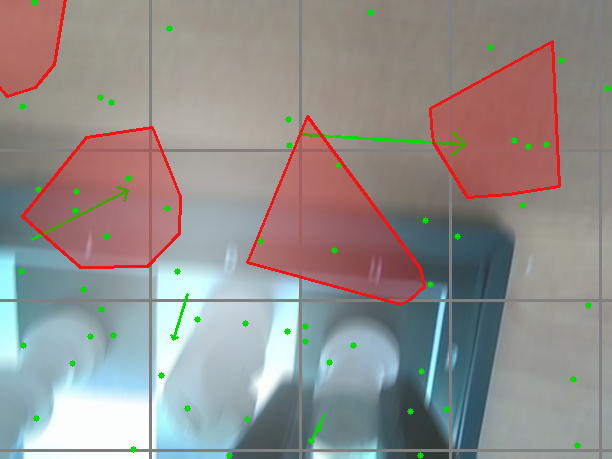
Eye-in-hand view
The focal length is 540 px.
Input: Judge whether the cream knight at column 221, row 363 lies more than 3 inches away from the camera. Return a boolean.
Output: True
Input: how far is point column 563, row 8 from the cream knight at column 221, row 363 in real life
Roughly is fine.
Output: 4 inches
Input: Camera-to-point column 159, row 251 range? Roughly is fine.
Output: 5 inches
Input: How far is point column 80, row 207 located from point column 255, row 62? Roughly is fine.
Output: 2 inches
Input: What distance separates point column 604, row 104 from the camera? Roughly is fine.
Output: 5 inches
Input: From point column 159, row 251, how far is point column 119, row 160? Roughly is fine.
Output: 1 inch
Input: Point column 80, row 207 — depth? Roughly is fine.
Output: 5 inches
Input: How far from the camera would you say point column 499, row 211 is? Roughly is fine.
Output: 5 inches
